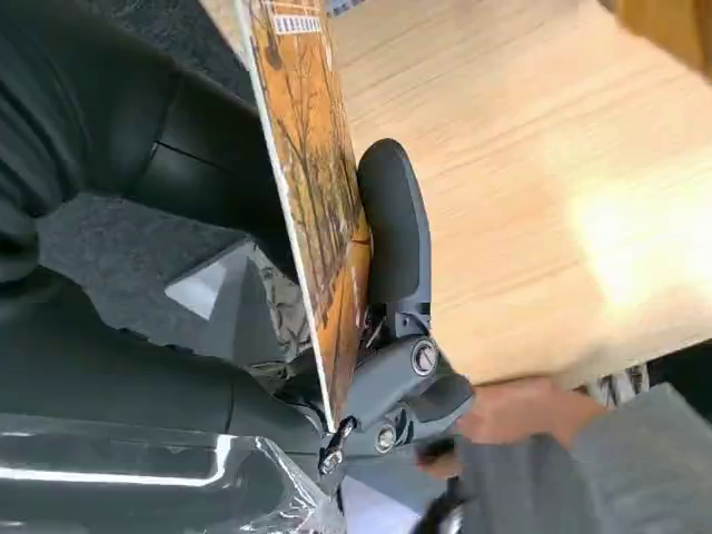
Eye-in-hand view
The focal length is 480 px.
Question: Calculate the distance from the spot at [415, 30] to the spot at [517, 412]. Measure in centimetres.
Answer: 36.0 centimetres

Question: I want to know how far the spot at [415, 30] is from the camera. Measure in centimetres.
Answer: 21.2 centimetres

Question: Let me check the distance from the spot at [432, 154] to the spot at [203, 255]. Measure in centimetres.
Answer: 111.5 centimetres

Question: How far is the spot at [651, 68] from where the picture was taken? Measure in centimetres.
Answer: 24.2 centimetres

Question: Is the camera more than 60 centimetres away from the spot at [432, 154]? (Y/N)
Answer: N

Question: How far does the camera sit from the spot at [664, 188]? Measure in centimetres.
Answer: 31.0 centimetres

